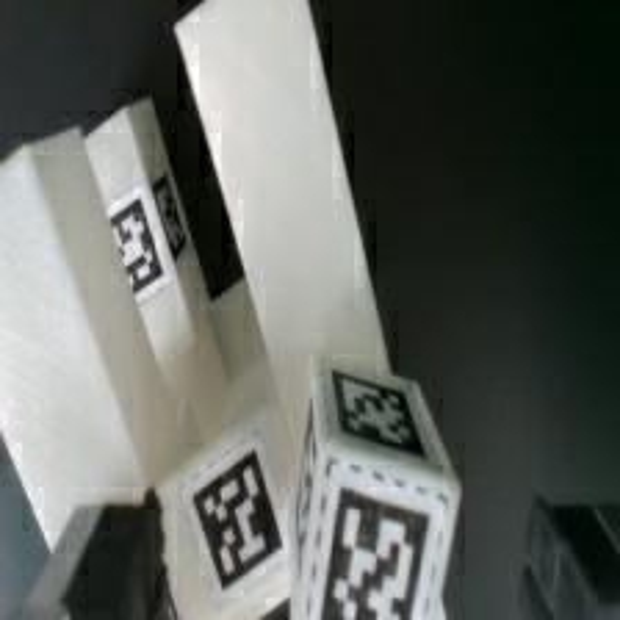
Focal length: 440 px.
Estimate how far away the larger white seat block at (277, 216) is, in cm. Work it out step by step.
True size ≈ 3.1 cm
Endpoints: (235, 229), (350, 196)
Size in pixels = √((350 - 235)² + (229 - 196)²) = 120 px
Depth = focal length · true size / size in pixels = 440 · 3.1 / 120 = 11.4 cm
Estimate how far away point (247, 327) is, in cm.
22.3
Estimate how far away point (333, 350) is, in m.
0.12
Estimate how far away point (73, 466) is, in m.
0.13
